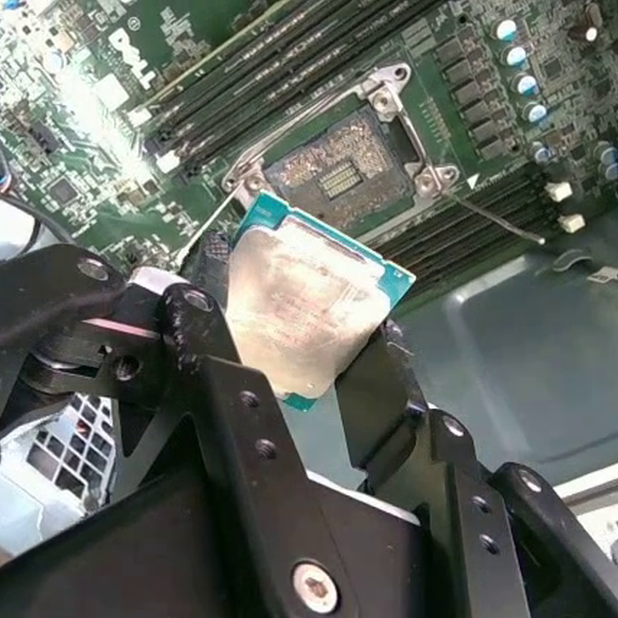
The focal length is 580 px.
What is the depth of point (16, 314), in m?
0.084
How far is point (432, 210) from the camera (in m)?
0.294
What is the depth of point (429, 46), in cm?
25.1
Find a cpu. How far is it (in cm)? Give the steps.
Position in the image: (303, 308)
Opposite edges: (231, 249), (361, 346)
Span in the image = sqrt((361 - 231)**2 + (346 - 249)**2) = 162 px
Physical span ~ 4.2 cm
Distance from the camera = focal length * physical span / span in the image = 580 * 4.2 / 162 = 15.0 cm
